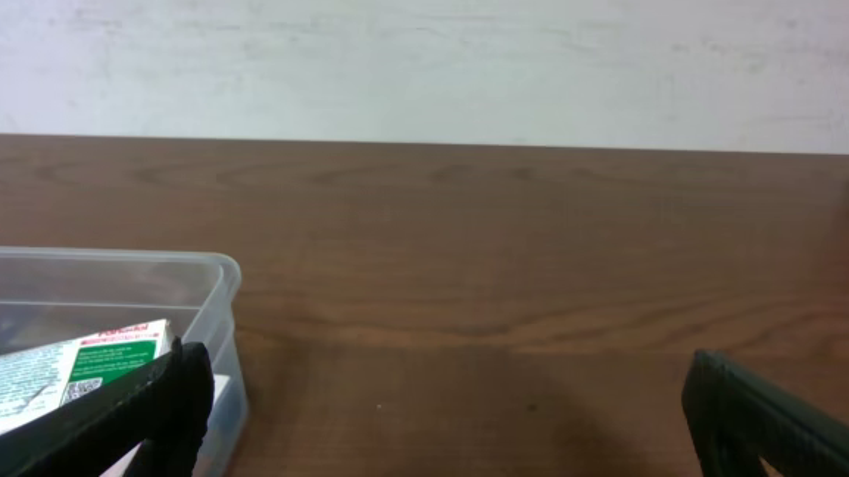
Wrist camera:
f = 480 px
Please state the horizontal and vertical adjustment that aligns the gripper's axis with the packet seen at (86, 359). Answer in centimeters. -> left 17.4, then down 8.9
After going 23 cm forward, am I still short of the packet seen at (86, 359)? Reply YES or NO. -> NO
